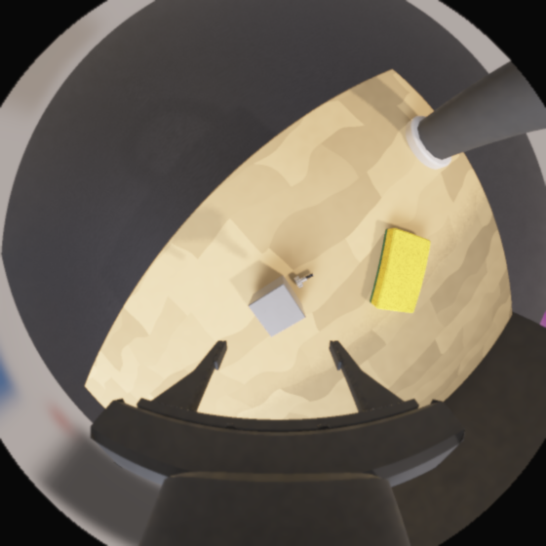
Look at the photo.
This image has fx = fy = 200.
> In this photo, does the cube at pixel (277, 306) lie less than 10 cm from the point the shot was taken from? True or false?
false
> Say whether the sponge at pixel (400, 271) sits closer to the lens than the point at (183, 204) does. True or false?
true
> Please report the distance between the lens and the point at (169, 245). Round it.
25 cm
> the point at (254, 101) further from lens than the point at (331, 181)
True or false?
true
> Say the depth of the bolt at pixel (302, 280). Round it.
24 cm
